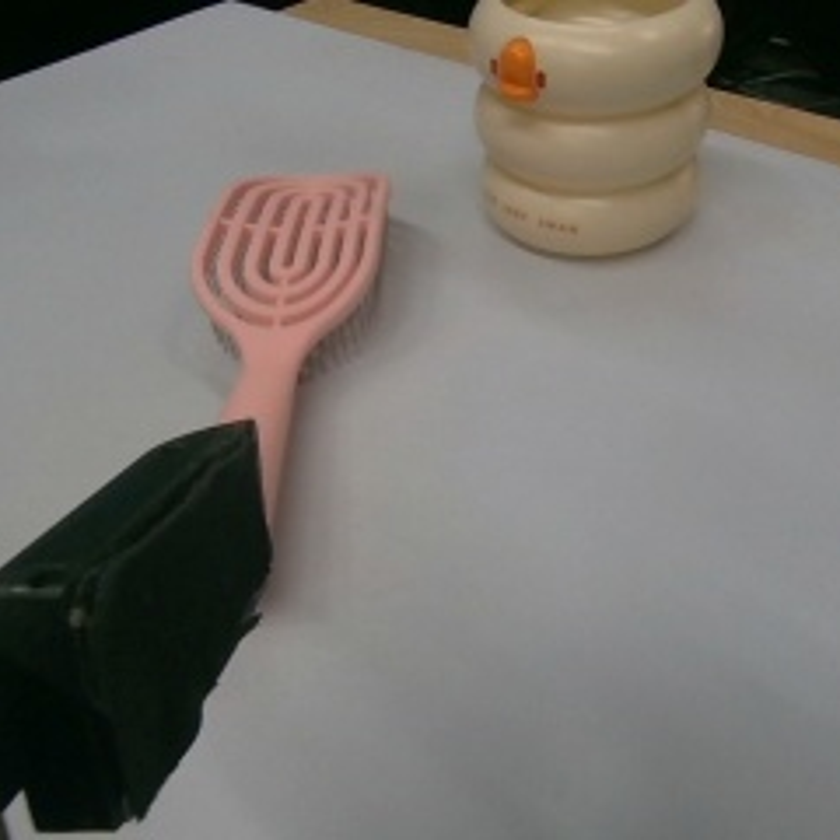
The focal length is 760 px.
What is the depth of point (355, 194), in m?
0.331
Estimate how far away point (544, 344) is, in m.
0.303
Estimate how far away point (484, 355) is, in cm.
30.0
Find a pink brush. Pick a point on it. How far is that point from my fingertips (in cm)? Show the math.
Where the fingertips would meet: pixel (573, 463), depth: about 11.2 cm
Pink brush: pixel (295, 232), depth: about 31.4 cm
Ahead = object depth - fingertip depth = 31.4 - 11.2 = 20.2 cm
Right of the fingertips: about -9.9 cm
Down from the fingertips: about -8.4 cm
Total distance = sqrt(ahead^2 + right^2 + down^2) = sqrt(20.2^2 + (-9.9)^2 + (-8.4)^2) = 24.0 cm
